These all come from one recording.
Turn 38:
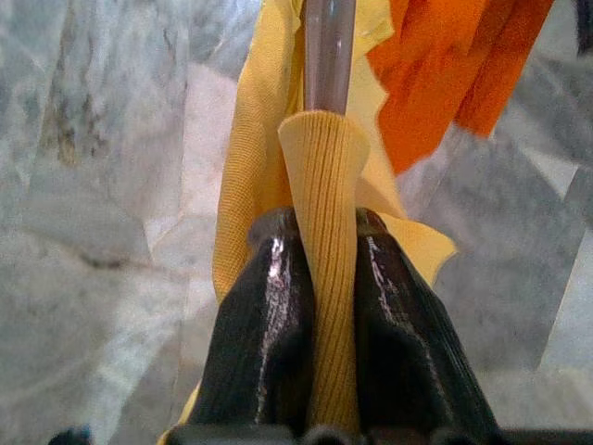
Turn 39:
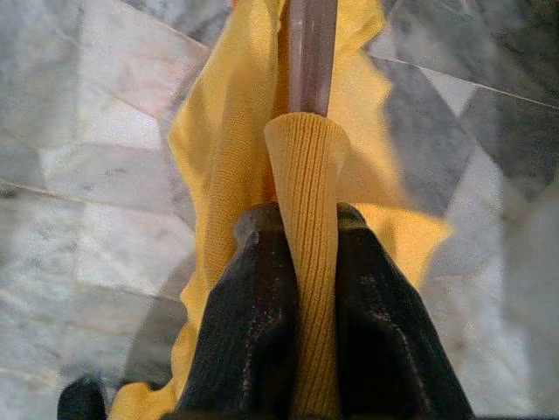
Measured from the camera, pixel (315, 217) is 6.7 cm away.
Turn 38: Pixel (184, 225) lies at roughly 73.1 cm from the camera.
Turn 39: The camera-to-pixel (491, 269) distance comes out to 70.9 cm.
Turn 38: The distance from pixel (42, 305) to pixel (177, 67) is 57.8 cm.
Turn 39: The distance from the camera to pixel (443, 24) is 85.6 cm.
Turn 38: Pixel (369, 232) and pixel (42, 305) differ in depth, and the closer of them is pixel (369, 232).
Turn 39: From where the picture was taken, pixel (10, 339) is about 61.5 cm away.
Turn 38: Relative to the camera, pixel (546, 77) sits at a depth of 93.0 cm.
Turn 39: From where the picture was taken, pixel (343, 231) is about 7.1 cm away.
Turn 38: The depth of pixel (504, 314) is 71.3 cm.
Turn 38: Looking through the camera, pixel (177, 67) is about 87.1 cm away.
